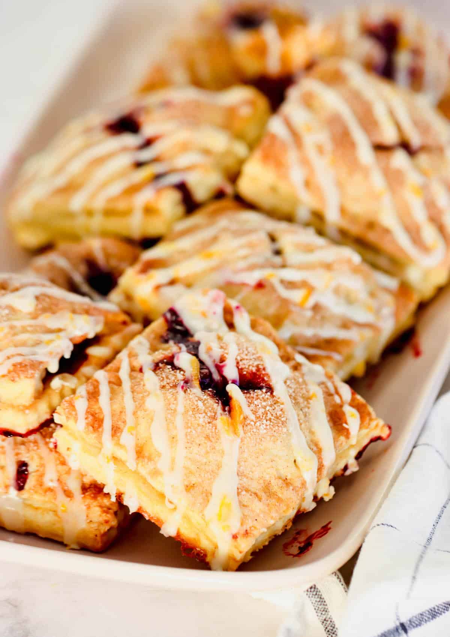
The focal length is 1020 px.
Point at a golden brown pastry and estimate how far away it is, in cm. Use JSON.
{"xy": [215, 430], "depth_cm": 32.6}
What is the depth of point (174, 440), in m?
0.32
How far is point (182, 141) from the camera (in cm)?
44.2
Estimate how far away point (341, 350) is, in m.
0.38
